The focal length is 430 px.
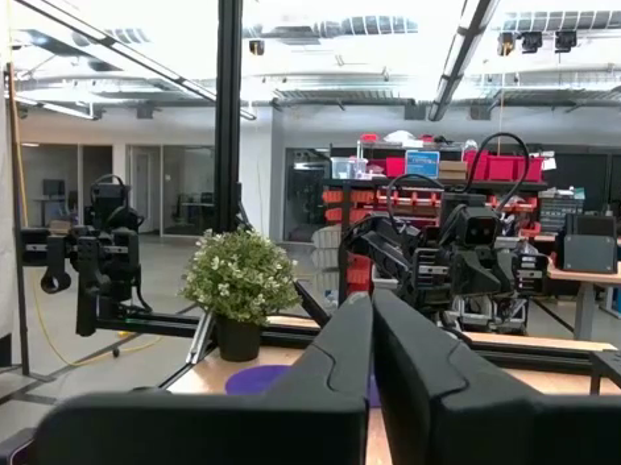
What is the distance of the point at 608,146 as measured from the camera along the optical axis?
4.257 m

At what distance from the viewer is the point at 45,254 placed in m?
0.747

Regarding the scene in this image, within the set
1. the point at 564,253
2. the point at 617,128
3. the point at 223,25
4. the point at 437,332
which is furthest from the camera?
the point at 617,128

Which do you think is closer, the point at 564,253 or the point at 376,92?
the point at 564,253

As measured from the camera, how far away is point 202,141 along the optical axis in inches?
189.92

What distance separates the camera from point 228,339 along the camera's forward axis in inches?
27.10

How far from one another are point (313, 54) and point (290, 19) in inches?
27.55

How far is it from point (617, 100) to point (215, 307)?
503.6 cm

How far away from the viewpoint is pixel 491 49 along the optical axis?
3.981 metres

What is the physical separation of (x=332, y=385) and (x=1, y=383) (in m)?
2.838

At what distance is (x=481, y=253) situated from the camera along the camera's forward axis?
0.582m

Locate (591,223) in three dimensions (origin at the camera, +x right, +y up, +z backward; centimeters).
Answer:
(150.5, 4.9, -222.4)

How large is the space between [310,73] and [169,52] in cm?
143.6

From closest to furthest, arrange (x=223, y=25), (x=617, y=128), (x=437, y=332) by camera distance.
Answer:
(x=437, y=332)
(x=223, y=25)
(x=617, y=128)

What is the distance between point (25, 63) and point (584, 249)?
204.64 inches

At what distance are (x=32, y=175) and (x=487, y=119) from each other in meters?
5.078

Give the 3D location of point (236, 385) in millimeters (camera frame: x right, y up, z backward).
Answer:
(-94, -195, -545)

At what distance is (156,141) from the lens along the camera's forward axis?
485.6 centimetres

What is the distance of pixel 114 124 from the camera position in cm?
487.2

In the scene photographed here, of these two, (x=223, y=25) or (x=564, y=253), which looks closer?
(x=223, y=25)

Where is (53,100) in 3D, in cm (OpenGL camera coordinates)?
(-276.3, 141.8, -465.7)

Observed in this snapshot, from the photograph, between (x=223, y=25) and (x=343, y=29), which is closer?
(x=223, y=25)

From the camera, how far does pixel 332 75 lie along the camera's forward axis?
462.4 cm
